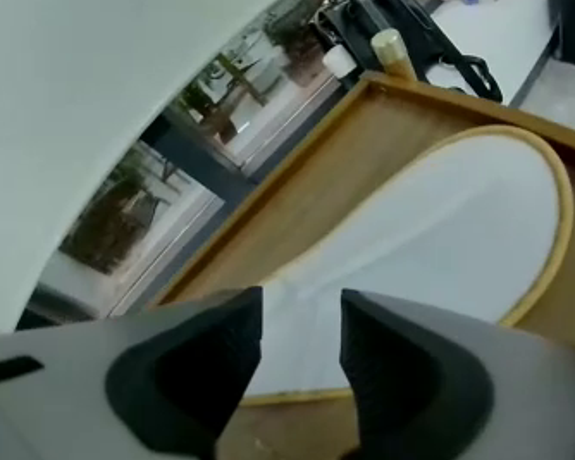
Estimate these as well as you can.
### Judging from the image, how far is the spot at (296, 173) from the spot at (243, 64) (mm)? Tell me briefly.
The spot at (243, 64) lies at a distance from the spot at (296, 173) of about 756 millimeters.

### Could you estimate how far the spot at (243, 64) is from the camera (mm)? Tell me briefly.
The depth of the spot at (243, 64) is 778 millimeters.

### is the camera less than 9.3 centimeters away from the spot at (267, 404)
nope

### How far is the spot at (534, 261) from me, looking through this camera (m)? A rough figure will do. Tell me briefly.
Along the camera's viewing axis, the spot at (534, 261) is 0.10 meters out.

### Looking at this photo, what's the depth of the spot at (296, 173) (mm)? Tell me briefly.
The range from the camera to the spot at (296, 173) is 249 millimeters.

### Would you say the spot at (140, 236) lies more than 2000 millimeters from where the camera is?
nope

